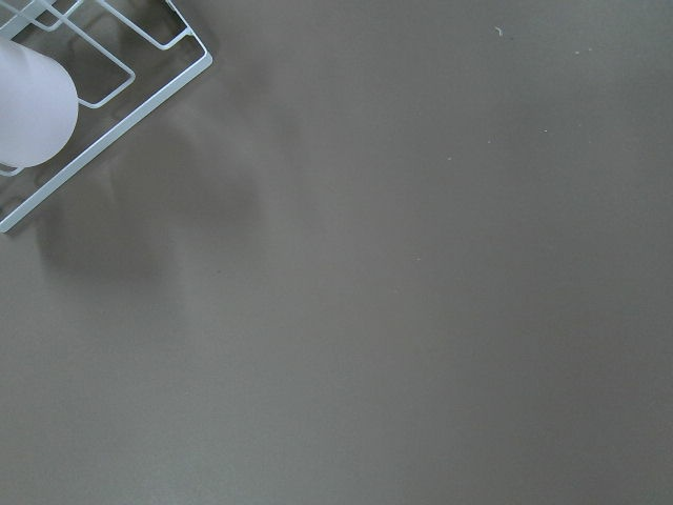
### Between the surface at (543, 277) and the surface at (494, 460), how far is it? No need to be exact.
6 in

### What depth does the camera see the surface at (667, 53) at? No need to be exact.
15 in

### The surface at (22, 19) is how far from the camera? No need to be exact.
16 in

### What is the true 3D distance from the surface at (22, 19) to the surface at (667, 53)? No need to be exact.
20 in

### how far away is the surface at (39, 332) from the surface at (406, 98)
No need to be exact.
14 in

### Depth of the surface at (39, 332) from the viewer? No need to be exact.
16 in

